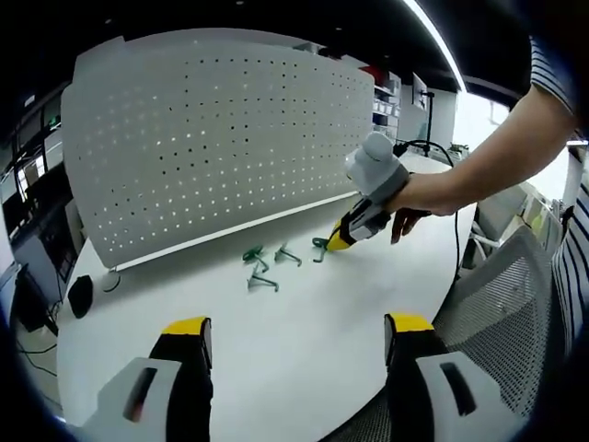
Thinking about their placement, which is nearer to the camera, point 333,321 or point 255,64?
point 333,321

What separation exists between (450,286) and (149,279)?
529 mm

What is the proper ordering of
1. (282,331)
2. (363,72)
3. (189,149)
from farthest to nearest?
(363,72) > (189,149) > (282,331)

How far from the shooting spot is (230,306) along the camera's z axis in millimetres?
240

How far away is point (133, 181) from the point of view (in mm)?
232

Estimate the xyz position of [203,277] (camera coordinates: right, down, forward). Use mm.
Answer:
(-147, 82, 281)

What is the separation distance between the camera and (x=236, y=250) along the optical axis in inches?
13.49

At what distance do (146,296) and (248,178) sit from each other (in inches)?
11.17

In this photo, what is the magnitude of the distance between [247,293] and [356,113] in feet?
1.58

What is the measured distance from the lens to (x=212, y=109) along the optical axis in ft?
0.85

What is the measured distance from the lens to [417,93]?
1.33 meters

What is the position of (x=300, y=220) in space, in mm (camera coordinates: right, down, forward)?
(10, -13, 436)

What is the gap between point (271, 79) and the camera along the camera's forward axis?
28.2 centimetres

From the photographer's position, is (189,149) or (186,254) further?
(186,254)

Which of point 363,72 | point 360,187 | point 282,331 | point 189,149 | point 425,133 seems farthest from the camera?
point 425,133

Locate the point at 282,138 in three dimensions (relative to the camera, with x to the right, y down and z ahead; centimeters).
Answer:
(-2.6, -17.5, 36.0)

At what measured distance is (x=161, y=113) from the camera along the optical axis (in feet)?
0.69

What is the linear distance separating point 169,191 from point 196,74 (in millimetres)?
206

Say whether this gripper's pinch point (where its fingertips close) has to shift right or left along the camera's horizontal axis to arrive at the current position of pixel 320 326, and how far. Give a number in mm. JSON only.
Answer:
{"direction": "right", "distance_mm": 33}

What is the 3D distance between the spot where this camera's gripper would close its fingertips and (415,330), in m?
0.08

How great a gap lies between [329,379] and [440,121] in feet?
18.73

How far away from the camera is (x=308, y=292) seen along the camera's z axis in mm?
266

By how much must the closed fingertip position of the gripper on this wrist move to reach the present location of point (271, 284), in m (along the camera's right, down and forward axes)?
(-0.033, 0.034, 0.152)

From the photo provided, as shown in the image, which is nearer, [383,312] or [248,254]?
[383,312]

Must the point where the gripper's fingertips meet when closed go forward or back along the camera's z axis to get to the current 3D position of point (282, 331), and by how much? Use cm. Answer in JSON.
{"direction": "forward", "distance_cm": 8.7}

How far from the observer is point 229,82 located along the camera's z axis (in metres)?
0.25

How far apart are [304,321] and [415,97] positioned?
213.7cm
